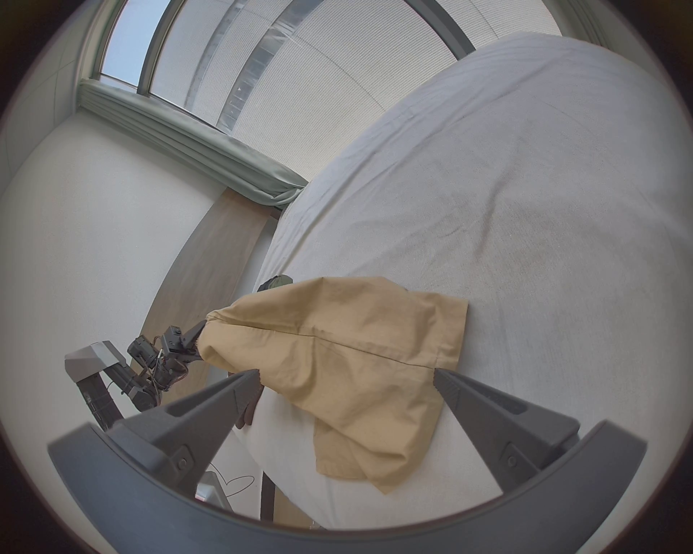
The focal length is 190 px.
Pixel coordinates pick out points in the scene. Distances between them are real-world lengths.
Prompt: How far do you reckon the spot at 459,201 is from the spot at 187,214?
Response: 145.4 centimeters

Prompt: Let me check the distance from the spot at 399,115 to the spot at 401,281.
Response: 74.2 centimeters

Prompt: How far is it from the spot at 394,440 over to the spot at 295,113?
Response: Somewhere around 143.7 centimeters.

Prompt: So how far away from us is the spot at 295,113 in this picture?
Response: Its depth is about 90.3 centimeters.

